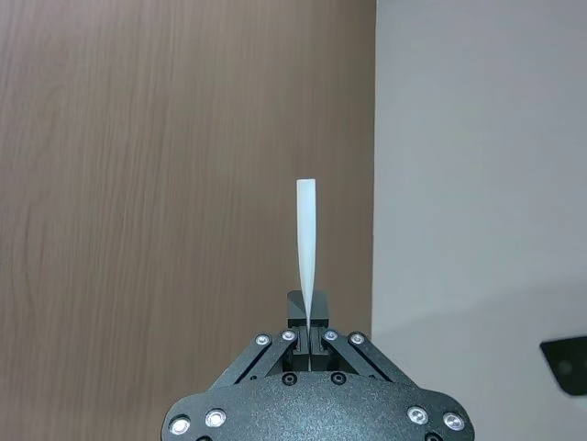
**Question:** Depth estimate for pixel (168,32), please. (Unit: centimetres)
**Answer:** 34.9 cm

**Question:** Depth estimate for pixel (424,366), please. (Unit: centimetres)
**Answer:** 67.2 cm

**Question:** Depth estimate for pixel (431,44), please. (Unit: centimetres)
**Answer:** 70.0 cm

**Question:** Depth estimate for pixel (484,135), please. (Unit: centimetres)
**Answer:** 63.9 cm

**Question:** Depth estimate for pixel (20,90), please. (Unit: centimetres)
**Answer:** 24.6 cm

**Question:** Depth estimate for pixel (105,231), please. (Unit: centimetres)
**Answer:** 29.8 cm

